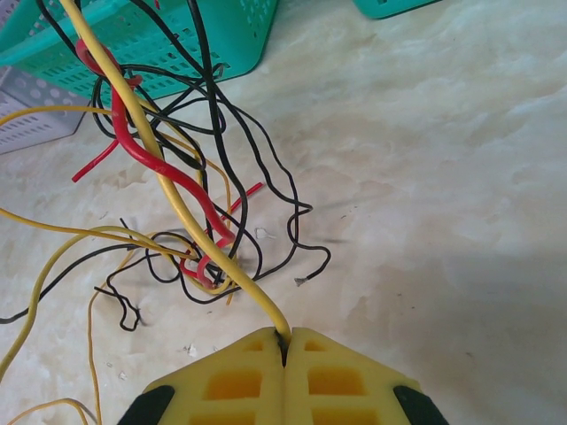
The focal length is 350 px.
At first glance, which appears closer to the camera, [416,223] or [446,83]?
[416,223]

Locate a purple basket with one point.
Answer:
[27,119]

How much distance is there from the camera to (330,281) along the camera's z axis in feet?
0.581

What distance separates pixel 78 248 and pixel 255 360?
0.927 ft

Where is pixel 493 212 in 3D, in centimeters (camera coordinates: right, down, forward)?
(9.4, -0.1, 15.5)

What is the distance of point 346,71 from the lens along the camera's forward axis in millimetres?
236

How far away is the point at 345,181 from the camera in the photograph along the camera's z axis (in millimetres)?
199

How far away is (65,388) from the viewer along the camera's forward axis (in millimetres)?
233

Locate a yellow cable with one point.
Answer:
[178,199]

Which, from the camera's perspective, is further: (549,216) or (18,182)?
(18,182)

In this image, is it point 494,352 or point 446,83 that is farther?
point 446,83

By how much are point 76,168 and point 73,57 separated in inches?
4.98

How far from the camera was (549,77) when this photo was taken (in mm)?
169

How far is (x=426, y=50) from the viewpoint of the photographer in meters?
0.212

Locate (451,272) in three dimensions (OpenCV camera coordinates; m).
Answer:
(0.074, 0.025, 0.152)

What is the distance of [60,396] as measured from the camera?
0.232m

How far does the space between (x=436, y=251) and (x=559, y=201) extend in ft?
0.173

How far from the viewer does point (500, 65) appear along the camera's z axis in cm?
18.4

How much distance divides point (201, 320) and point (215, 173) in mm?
106
